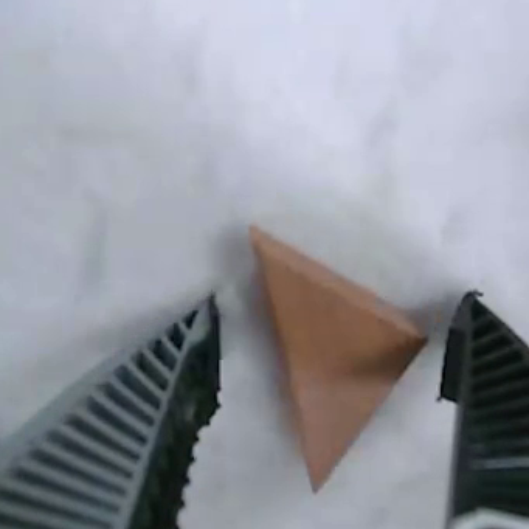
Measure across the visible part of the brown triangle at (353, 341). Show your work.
Actual size ≈ 2.2 cm
Edge pixels: (283, 359), (415, 327)
Size in the image = sqrt((415 - 283)^2 + (359 - 327)^2) = 136 px
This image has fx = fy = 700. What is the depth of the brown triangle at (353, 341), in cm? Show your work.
Depth = focal length * actual size / size in the image = 700 * 2.2 / 136 = 11.3 cm
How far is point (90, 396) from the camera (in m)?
0.10
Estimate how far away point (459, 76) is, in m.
0.11
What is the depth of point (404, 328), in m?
0.11
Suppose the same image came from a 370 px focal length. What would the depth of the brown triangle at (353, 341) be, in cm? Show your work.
Depth = focal length * actual size / size in the image = 370 * 2.2 / 136 = 6.0 cm
